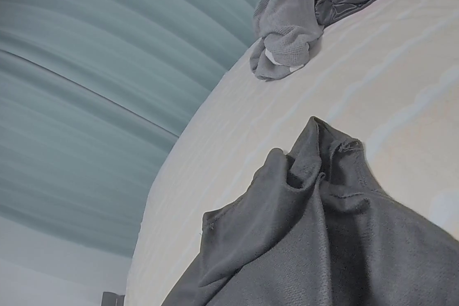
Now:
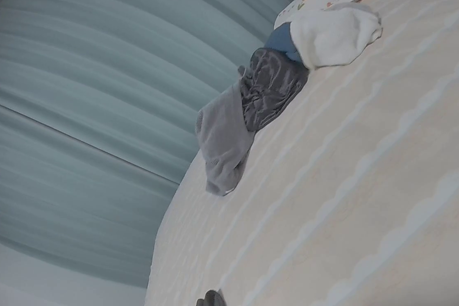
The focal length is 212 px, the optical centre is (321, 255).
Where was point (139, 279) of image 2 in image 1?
[125, 246]
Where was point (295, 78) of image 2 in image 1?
out of view
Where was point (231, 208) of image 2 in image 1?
[307, 75]
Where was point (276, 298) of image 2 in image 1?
out of view
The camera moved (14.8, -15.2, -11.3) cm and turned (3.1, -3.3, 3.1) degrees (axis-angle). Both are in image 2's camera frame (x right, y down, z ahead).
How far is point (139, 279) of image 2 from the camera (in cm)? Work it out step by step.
Match in image 1: (125, 246)
Lens distortion: too large to triangulate
Depth by eye ≈ 201.8 cm
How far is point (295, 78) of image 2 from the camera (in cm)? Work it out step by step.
Match in image 1: out of view, so can't triangulate
Depth by eye ≈ 33.9 cm
